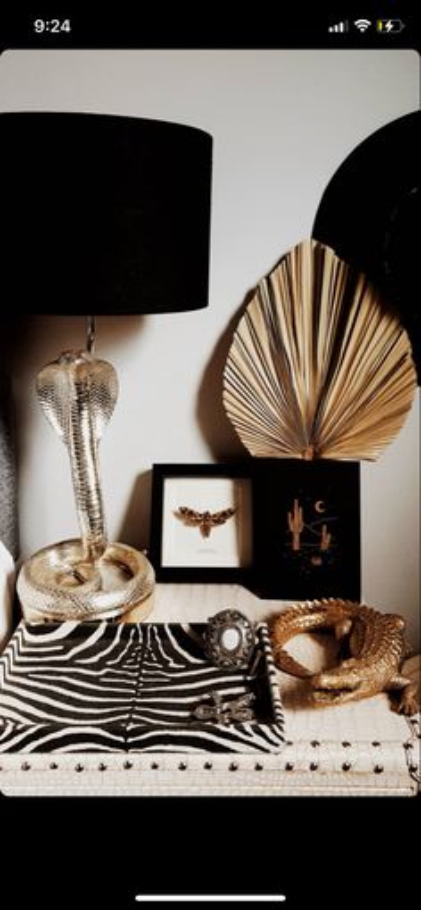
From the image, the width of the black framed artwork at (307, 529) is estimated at fourteen centimetres.
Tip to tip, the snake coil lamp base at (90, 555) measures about thirty-six centimetres.
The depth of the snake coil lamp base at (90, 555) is one hundred seventy-five centimetres.
